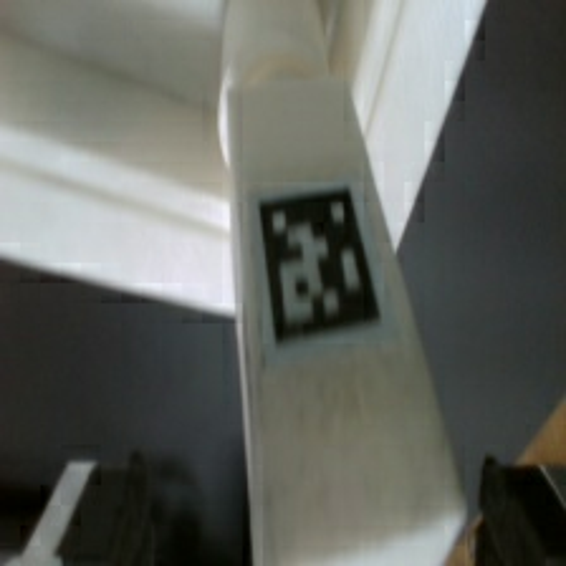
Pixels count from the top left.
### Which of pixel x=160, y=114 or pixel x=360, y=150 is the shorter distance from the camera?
pixel x=360, y=150

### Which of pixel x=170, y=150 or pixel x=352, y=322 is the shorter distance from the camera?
pixel x=352, y=322

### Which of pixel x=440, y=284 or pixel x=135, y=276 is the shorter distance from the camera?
pixel x=135, y=276

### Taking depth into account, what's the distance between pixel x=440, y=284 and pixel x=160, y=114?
0.131 meters

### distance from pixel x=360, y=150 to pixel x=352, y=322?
0.028 meters

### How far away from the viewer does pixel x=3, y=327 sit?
0.186 meters

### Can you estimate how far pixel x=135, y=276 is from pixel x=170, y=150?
0.028 meters

